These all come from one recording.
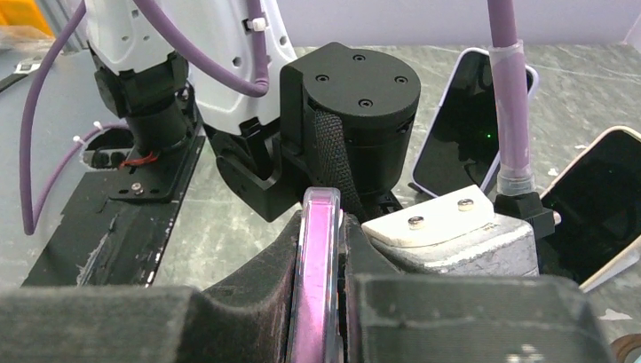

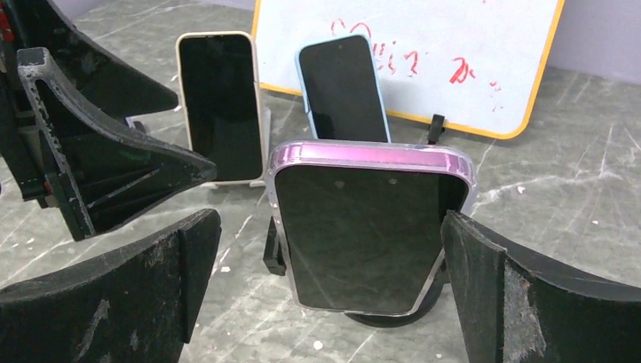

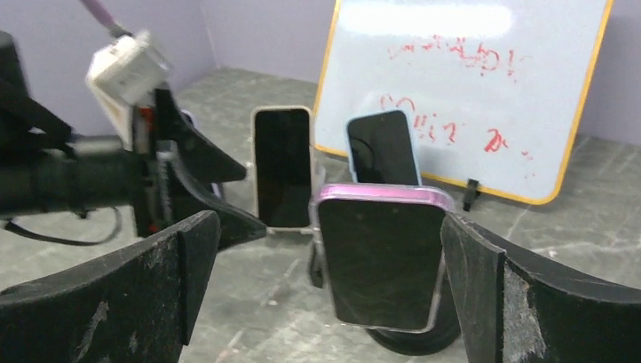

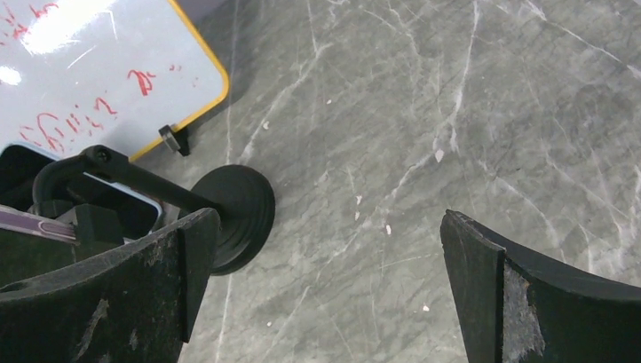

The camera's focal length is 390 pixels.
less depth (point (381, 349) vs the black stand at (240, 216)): Point (381, 349).
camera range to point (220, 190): 0.394 m.
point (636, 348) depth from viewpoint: 0.051 m.
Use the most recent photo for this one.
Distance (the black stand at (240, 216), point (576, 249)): 0.276 m.
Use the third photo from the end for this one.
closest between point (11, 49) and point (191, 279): Point (191, 279).
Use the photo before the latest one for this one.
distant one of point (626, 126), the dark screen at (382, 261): Point (626, 126).
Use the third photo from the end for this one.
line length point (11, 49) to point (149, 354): 0.195 m.
